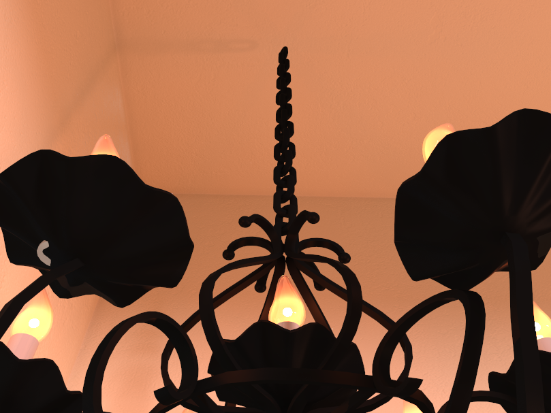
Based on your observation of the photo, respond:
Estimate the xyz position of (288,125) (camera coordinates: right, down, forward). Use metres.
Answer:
(0.02, -0.13, 0.94)

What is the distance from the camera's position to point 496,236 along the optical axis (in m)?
0.36

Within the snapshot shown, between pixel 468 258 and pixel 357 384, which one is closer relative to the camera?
pixel 468 258

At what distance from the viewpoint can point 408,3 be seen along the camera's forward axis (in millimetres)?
1240

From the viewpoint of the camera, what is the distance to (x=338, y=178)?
4.93 ft

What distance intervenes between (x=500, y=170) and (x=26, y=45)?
70 centimetres

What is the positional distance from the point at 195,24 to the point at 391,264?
660 mm

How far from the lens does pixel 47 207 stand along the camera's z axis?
38 centimetres

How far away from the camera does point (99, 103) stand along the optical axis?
3.88 feet

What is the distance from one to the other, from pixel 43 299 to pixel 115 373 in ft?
1.61

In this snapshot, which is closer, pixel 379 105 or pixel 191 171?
pixel 379 105

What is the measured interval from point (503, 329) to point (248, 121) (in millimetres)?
709

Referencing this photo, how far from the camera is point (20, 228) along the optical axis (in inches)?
15.3

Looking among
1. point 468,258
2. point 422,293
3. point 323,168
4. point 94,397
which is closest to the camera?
point 94,397

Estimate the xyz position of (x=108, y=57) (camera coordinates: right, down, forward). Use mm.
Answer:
(-342, -305, 1242)

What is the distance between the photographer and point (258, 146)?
1445mm

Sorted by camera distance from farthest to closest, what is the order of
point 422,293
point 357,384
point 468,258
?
point 422,293 > point 357,384 > point 468,258

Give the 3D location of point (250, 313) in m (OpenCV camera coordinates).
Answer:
(-0.05, 0.21, 1.18)

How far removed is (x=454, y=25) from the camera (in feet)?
4.15

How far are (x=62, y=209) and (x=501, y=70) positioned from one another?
1176 mm

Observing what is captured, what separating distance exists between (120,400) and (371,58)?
2.79 feet

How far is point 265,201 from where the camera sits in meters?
1.51
